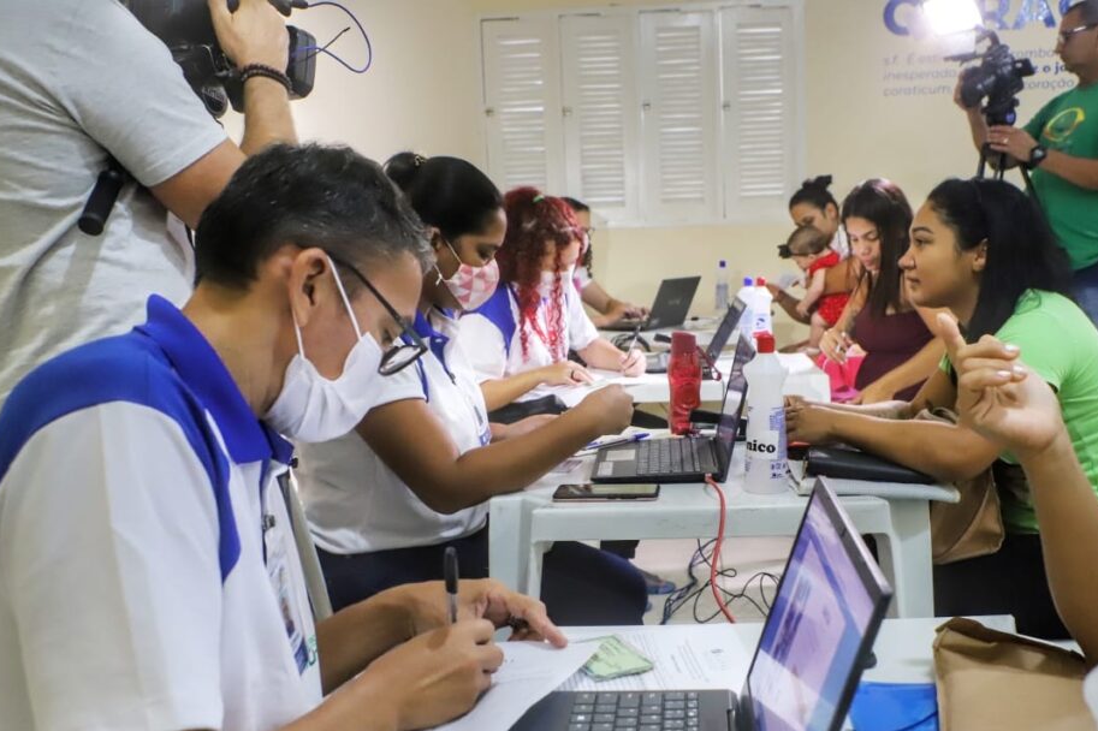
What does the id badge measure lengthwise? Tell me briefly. The true length of the id badge, not its pixel size, is 0.4 feet.
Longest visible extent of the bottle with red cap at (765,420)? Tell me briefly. The actual length of the bottle with red cap at (765,420) is close to 0.9 feet.
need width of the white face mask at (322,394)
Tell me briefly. In reality, the white face mask at (322,394) is 0.4 feet wide.
